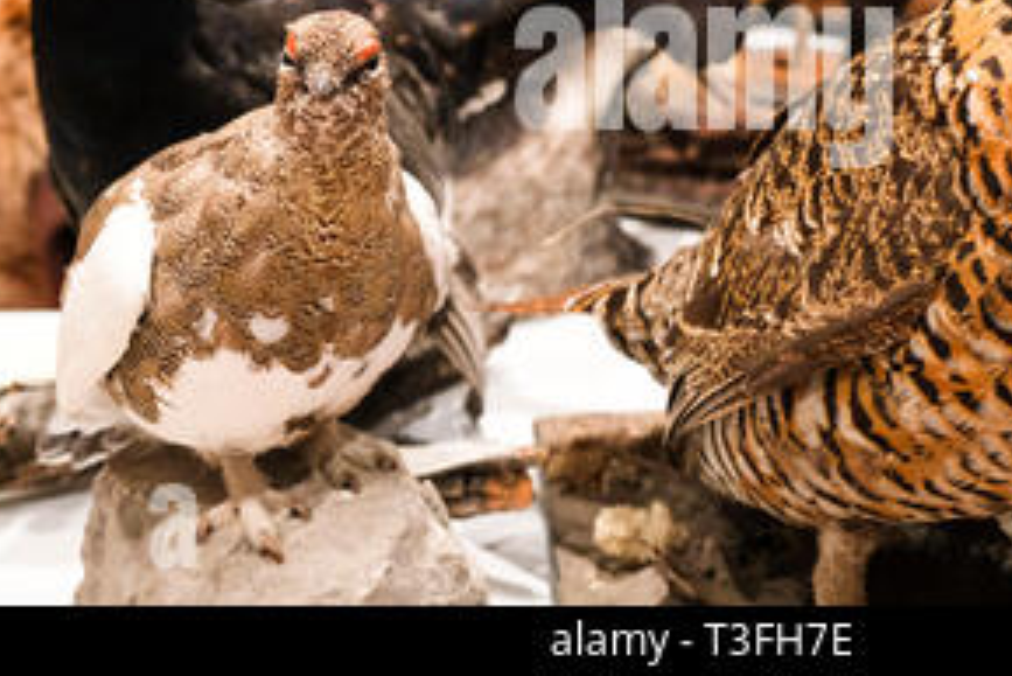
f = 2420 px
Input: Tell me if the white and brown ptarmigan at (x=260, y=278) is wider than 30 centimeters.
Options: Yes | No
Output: No
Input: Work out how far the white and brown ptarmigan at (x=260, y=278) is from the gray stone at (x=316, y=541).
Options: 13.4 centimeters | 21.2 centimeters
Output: 13.4 centimeters
